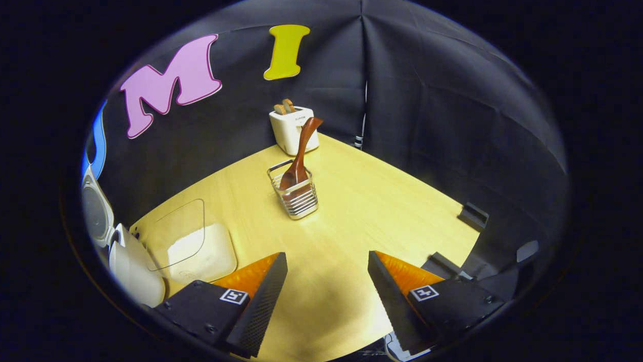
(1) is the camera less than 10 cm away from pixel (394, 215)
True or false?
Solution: false
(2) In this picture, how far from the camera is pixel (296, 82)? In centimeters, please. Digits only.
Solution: 55.7
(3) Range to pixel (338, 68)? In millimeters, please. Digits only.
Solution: 543
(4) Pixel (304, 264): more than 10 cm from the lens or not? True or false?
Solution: true
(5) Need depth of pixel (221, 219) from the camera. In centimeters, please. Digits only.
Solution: 36.4
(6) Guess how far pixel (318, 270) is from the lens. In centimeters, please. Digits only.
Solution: 25.3
